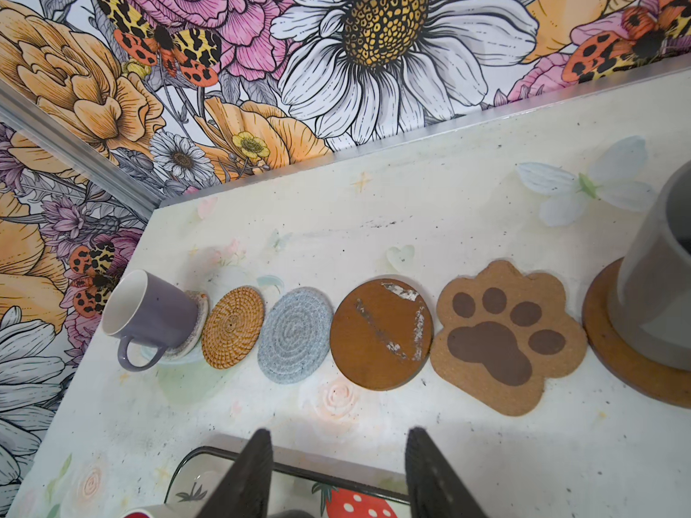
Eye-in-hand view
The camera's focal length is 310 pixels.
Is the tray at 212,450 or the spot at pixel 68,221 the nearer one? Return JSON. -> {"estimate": "tray at 212,450"}
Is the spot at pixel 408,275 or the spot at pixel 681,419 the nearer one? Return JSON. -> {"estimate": "spot at pixel 681,419"}
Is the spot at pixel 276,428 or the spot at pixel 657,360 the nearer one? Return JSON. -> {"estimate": "spot at pixel 657,360"}
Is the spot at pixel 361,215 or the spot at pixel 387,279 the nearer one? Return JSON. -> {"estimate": "spot at pixel 387,279"}
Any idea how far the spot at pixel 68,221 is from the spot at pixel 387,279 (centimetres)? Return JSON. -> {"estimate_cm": 66.5}
